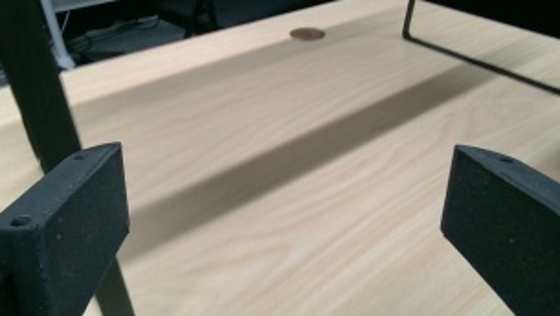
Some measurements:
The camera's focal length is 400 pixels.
the surface at (x=6, y=116) camera range - 12.5 inches
sensor-to-surface at (x=92, y=10) distance - 71.4 inches
more distant of the surface at (x=526, y=149) / the surface at (x=123, y=89) - the surface at (x=123, y=89)
the surface at (x=459, y=57) depth value - 16.9 inches
closer: the surface at (x=283, y=129) or the surface at (x=331, y=219) - the surface at (x=331, y=219)
direct distance the surface at (x=331, y=219)–the surface at (x=526, y=149) - 6.6 inches
